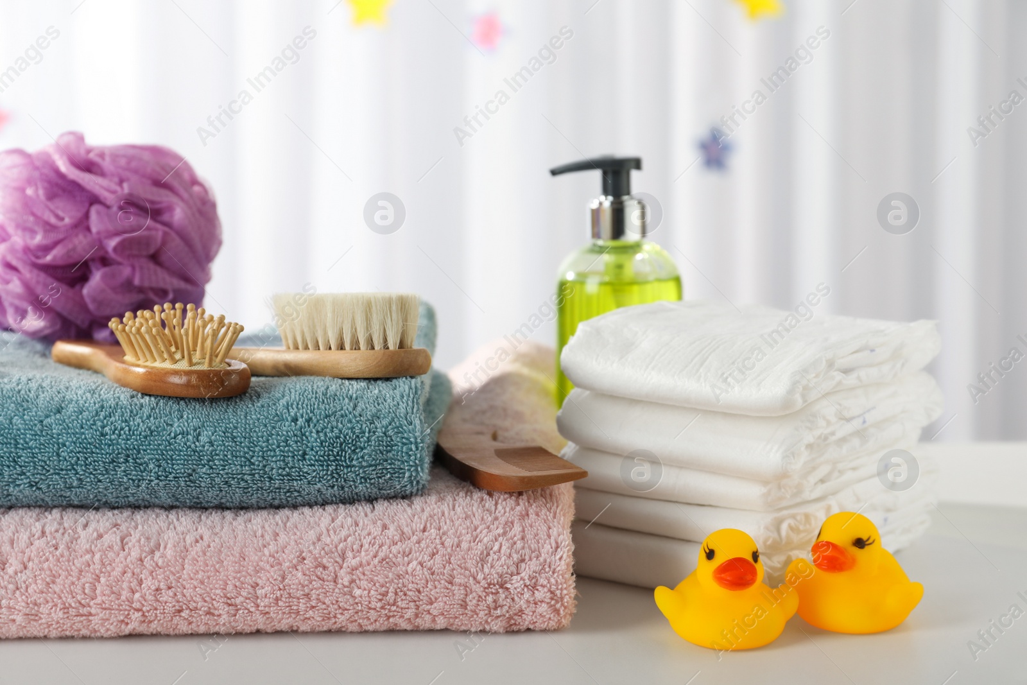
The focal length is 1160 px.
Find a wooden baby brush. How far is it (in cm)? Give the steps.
Pixel: (343, 338)
Opposite edges: (232, 350), (415, 332)
Apparent size = sqrt((415 - 232)^2 + (350 - 332)^2) = 184 px
True size: about 8.8 cm
Depth = focal length * true size / apparent size = 1160 * 8.8 / 184 = 55.5 cm
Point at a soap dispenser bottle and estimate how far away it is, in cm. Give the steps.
Pixel: (611, 257)
Opposite edges: (562, 402), (631, 158)
Apparent size = sqrt((631 - 562)^2 + (402 - 158)^2) = 254 px
True size: about 16.2 cm
Depth = focal length * true size / apparent size = 1160 * 16.2 / 254 = 74.0 cm
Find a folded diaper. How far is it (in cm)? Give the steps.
Pixel: (754, 433)
Opposite edges: (566, 436), (939, 415)
Apparent size = sqrt((939 - 566)^2 + (436 - 415)^2) = 374 px
True size: about 18.4 cm
Depth = focal length * true size / apparent size = 1160 * 18.4 / 374 = 57.1 cm
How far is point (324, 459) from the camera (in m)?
0.520
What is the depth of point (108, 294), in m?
0.641
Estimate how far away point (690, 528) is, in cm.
56.6
